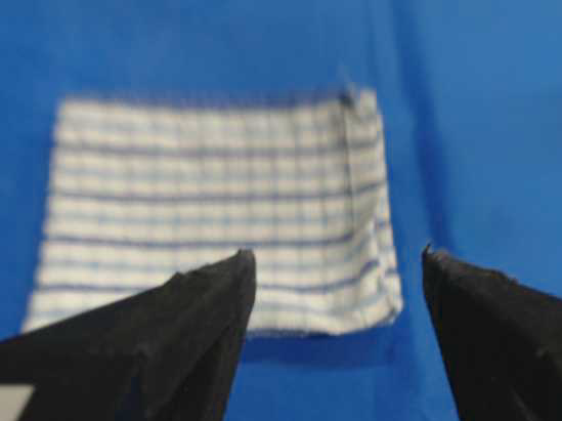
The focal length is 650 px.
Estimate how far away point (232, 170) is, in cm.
36.4
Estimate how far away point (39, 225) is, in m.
0.352
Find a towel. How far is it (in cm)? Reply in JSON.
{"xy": [162, 186], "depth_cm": 36.0}
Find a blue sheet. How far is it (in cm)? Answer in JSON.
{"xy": [517, 102], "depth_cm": 38.5}
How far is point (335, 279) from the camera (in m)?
0.336
